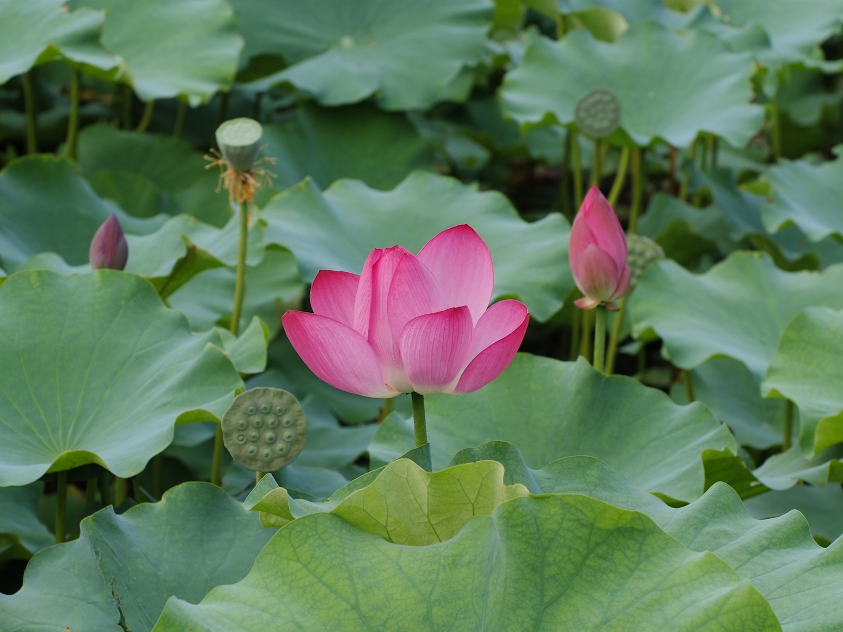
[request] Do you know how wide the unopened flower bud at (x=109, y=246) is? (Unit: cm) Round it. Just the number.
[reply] 4
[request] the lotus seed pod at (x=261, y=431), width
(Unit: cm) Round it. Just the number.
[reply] 8
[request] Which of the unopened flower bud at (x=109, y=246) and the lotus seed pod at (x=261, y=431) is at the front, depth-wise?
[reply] lotus seed pod
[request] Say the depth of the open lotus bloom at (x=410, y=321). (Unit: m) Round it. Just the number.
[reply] 1.07
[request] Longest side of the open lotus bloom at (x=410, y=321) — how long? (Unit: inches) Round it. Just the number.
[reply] 7
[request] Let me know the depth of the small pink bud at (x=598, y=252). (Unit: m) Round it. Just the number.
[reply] 1.34
